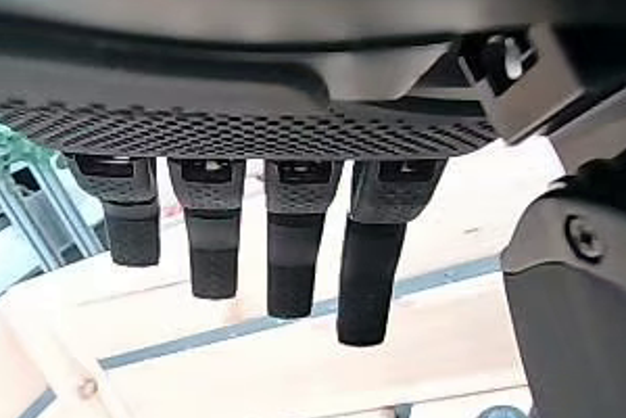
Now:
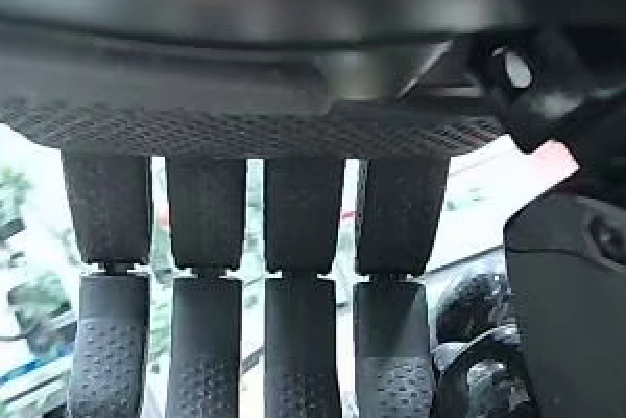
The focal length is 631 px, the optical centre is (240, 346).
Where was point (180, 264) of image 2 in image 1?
moved
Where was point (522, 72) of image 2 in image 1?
on the gripper
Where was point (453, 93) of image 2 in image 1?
on the gripper
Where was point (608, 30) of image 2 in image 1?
on the gripper
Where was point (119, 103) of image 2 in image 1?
on the gripper
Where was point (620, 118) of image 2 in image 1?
on the gripper
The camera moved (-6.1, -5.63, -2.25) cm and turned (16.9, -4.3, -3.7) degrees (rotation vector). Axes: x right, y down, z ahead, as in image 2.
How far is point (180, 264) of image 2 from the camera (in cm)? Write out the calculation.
Same point in image 1: it moved, so can't triangulate
Estimated depth ≈ 13.4 cm
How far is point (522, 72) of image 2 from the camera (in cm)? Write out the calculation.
Same point in image 1: it moves with the camera, so can't triangulate
Estimated depth ≈ 6.0 cm
